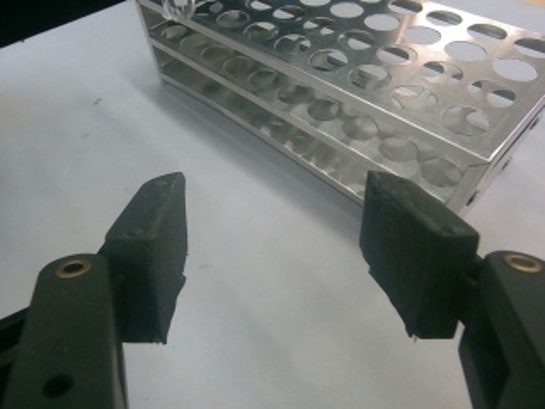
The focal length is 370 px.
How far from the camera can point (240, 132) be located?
262 mm

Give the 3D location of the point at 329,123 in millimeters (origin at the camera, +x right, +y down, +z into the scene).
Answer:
(30, -43, 199)

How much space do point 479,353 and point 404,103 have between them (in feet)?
0.380

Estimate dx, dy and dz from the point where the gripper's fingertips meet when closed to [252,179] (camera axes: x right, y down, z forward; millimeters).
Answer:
(-14, -22, 122)

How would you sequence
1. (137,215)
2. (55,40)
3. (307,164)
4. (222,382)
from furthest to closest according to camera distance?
(55,40)
(307,164)
(222,382)
(137,215)

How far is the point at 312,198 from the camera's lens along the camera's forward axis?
0.738ft

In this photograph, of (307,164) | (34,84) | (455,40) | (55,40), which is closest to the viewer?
(455,40)

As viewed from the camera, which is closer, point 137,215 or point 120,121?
point 137,215

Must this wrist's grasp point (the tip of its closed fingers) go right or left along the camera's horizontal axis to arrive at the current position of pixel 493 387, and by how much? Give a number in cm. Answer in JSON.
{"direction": "right", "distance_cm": 3.8}

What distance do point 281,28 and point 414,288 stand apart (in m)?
0.169

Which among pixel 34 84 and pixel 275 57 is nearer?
pixel 275 57

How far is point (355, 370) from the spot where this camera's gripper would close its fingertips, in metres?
0.092

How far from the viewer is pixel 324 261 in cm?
19.9

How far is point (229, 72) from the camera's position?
0.233 m

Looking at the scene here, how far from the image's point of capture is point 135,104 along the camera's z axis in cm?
28.6

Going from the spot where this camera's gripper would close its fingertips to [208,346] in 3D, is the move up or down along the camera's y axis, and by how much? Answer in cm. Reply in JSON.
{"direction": "down", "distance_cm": 6.0}

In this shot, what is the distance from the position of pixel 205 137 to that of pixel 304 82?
10.0cm

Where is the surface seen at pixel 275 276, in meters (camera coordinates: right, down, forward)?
(0.001, 0.038, 0.193)

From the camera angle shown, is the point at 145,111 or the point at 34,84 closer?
the point at 145,111

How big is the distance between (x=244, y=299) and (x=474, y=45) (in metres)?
0.169

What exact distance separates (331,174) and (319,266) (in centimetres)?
5.6

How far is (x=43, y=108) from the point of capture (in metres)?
0.287

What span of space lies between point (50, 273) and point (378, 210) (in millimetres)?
78

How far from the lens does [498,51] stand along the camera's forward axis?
0.599 ft

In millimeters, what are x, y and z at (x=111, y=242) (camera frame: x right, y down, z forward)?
(-32, 8, 72)

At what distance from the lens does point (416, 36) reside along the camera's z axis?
0.635ft

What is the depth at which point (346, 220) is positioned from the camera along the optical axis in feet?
0.704
